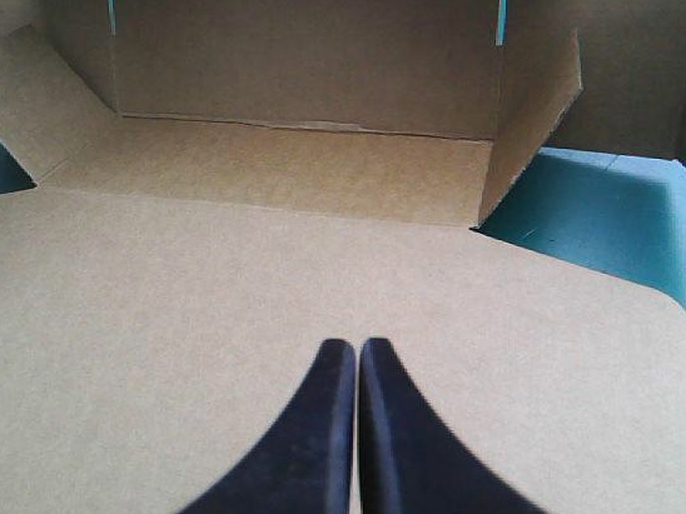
Which has the larger depth value, the spot at (645, 343) or the spot at (412, 216)?

the spot at (412, 216)

Which has the larger depth value, the spot at (227, 159) or the spot at (639, 389)?

the spot at (227, 159)

Which has the larger depth value, the spot at (303, 482) or the spot at (562, 379)?

the spot at (562, 379)

Range to the spot at (585, 505)? Answer in metres. No need to be exact.

0.25 meters

